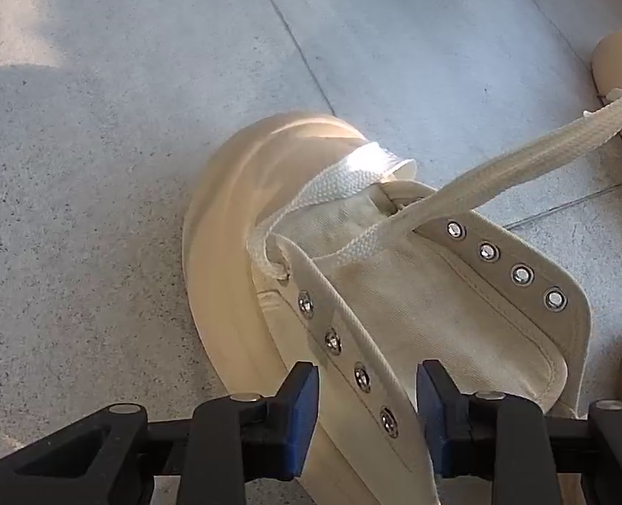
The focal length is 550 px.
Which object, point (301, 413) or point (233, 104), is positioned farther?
point (233, 104)

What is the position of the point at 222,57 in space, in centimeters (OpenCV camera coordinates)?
(-5.6, -11.8, 32.0)

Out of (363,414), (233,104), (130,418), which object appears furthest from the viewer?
(233,104)

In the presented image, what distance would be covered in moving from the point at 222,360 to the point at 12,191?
135 millimetres

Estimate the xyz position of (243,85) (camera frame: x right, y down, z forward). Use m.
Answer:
(-0.041, -0.098, 0.315)

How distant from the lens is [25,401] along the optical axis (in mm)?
205

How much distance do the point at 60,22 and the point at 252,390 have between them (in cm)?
24.9

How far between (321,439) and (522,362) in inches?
3.15

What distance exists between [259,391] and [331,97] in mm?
201

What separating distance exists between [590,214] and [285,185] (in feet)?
0.866

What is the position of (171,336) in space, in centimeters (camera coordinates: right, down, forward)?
(-6.2, 3.7, 23.9)

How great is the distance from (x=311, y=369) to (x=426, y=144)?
23.3cm

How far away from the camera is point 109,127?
27.4 centimetres

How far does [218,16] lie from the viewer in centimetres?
33.5

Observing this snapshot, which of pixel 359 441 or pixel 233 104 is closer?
pixel 359 441

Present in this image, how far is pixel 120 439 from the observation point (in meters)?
0.087

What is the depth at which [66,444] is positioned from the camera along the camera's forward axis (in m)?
0.083

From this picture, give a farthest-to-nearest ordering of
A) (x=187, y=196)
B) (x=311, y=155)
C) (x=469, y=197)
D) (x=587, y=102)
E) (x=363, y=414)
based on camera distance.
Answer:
(x=587, y=102) > (x=187, y=196) > (x=311, y=155) > (x=469, y=197) > (x=363, y=414)

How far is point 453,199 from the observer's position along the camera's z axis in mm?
201

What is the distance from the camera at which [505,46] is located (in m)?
0.431

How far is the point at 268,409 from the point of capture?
11.9 centimetres

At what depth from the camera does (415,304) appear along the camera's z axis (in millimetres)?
202

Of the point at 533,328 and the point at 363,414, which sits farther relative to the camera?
the point at 533,328
